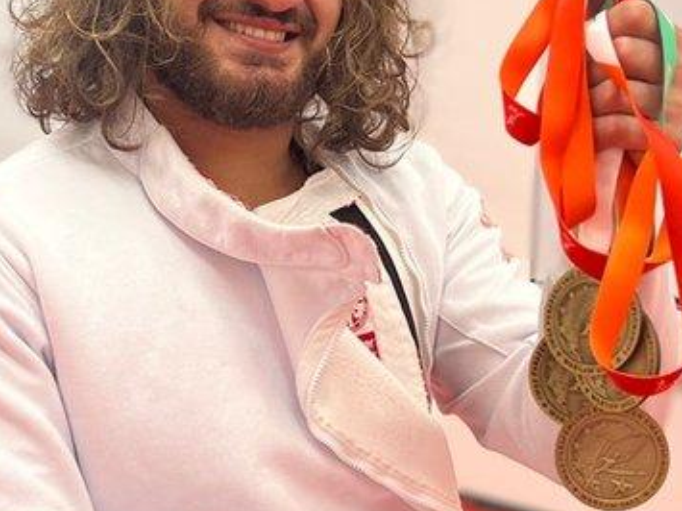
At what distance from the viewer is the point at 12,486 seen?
3.83ft

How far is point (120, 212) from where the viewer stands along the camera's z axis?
52.7 inches

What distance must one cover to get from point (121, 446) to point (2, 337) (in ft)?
0.48

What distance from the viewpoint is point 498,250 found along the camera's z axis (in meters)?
1.66

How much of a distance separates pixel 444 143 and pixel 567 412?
3403 millimetres

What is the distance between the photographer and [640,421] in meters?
1.46

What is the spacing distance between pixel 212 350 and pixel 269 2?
0.35 meters

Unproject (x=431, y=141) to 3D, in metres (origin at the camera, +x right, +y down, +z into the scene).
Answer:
(0.30, -0.39, 4.84)

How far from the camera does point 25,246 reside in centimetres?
127

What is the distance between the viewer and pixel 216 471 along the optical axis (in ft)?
4.22

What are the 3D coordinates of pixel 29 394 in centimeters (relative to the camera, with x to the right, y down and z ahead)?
(-27, 12, 121)

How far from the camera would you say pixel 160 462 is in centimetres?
127

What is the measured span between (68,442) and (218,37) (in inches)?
17.0

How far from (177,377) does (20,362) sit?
15cm

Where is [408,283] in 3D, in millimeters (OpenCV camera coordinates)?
(71, 30, 1521)

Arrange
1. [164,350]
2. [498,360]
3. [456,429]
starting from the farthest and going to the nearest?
[456,429], [498,360], [164,350]

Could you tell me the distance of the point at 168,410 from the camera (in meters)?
1.28

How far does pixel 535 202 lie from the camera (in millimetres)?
4554

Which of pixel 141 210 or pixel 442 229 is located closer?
pixel 141 210

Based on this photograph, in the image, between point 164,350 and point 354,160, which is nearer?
point 164,350

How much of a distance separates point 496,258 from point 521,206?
9.86 ft

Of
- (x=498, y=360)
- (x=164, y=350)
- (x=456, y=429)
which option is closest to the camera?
(x=164, y=350)

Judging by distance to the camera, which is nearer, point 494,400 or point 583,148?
point 583,148
